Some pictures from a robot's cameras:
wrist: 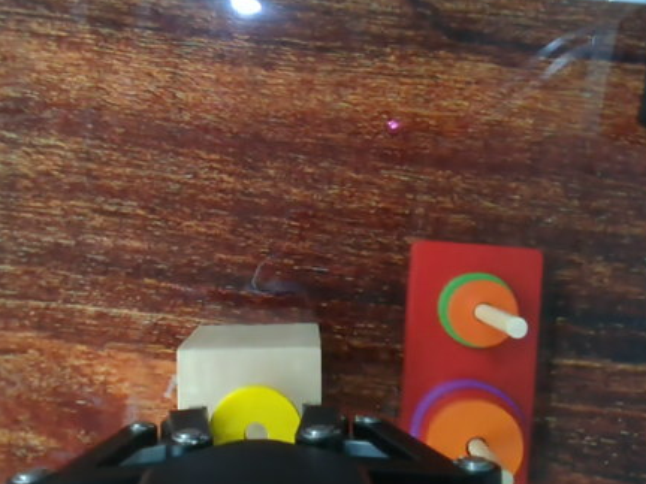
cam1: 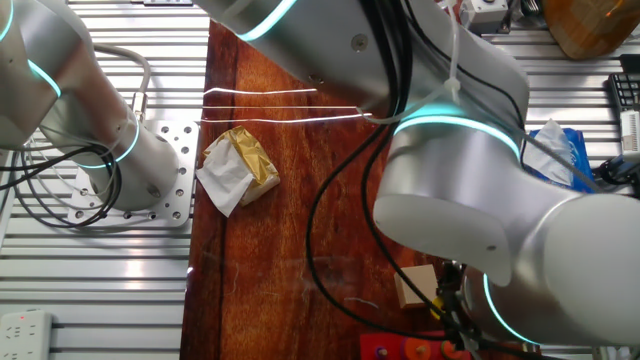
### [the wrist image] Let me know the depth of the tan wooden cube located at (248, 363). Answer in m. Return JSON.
{"value_m": 0.274}

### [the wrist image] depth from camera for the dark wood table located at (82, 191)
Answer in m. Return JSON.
{"value_m": 0.329}

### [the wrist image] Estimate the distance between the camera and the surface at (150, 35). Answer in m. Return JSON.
{"value_m": 0.328}

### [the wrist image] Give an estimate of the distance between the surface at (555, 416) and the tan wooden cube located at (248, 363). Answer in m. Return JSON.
{"value_m": 0.162}

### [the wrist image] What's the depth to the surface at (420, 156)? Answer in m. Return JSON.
{"value_m": 0.336}

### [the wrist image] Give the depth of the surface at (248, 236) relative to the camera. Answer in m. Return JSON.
{"value_m": 0.333}

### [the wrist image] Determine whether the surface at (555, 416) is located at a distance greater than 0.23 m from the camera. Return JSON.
{"value": true}

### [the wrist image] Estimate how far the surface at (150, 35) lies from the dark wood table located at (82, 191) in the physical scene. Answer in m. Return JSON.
{"value_m": 0.085}

